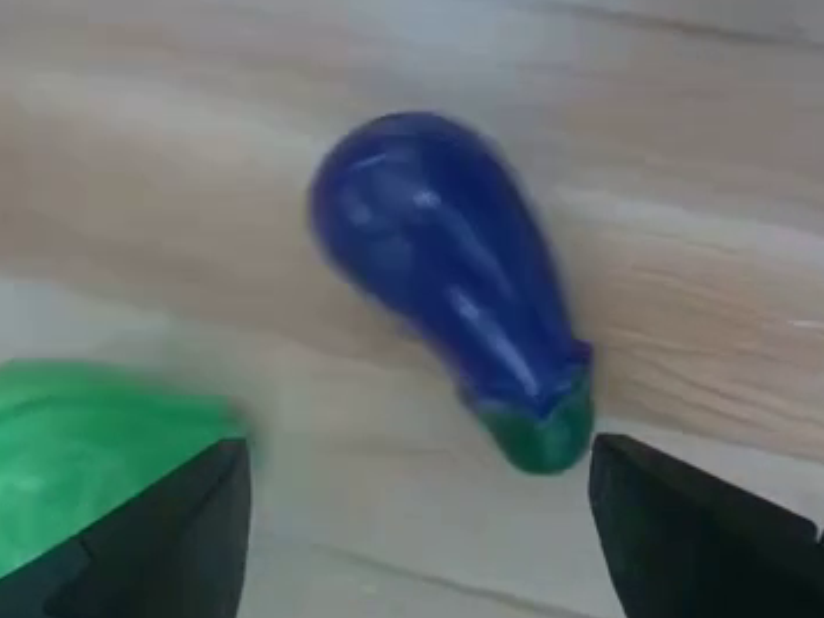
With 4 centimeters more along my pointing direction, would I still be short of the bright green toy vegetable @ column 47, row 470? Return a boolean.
False
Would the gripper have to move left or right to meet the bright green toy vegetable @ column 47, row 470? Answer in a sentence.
Compared with the jaws, the bright green toy vegetable @ column 47, row 470 is off to the left.
